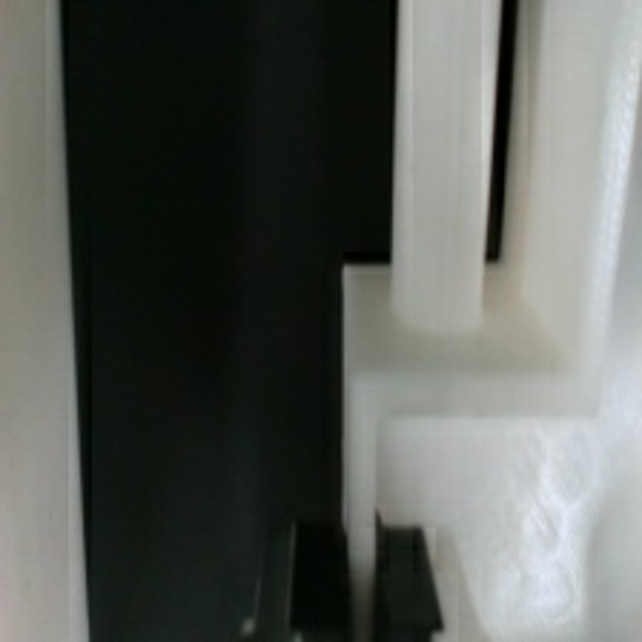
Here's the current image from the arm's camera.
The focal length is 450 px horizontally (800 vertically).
what is distance of the surface at [233, 38] to the camera
about 0.084 meters
How far does the surface at [302, 454] lie from the point of view of this shot?
about 0.113 meters
Could you tell me how far apart the surface at [302, 454] and the surface at [285, 511] really are?
about 0.010 meters
Give me the range from the camera to the surface at [308, 457].
about 0.113 meters
